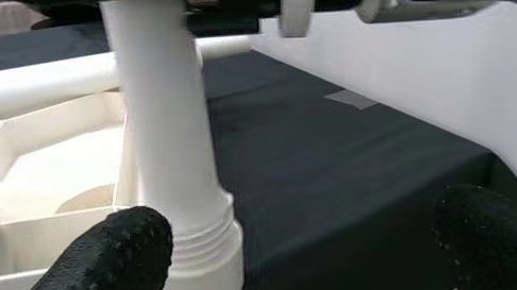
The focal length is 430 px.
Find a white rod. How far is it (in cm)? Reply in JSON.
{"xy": [150, 38], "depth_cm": 17.8}
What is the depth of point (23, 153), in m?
0.396
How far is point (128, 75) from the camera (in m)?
0.189
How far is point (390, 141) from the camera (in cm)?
39.2
